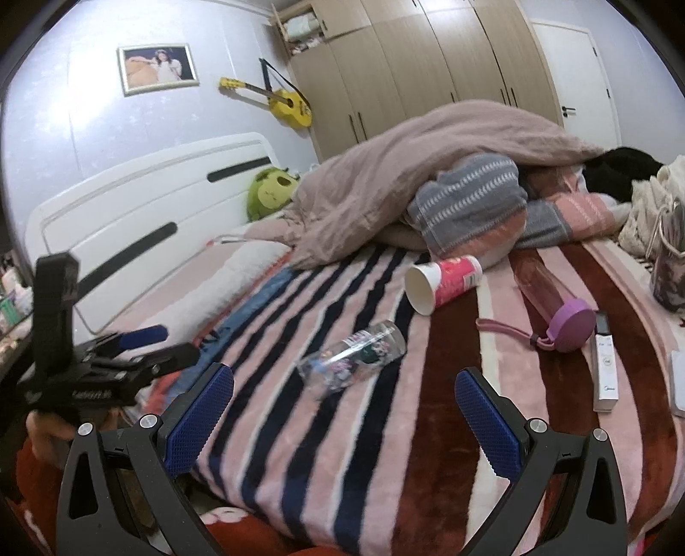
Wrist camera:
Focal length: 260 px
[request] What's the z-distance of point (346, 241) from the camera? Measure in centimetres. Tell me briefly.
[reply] Measured from the camera, point (346, 241) is 67.5 cm away.
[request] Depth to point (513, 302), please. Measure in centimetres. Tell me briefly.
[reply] Relative to the camera, point (513, 302) sits at a depth of 35.5 cm.
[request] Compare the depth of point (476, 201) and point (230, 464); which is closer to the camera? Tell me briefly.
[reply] Weighing point (476, 201) against point (230, 464) for camera distance, the nearer is point (230, 464).
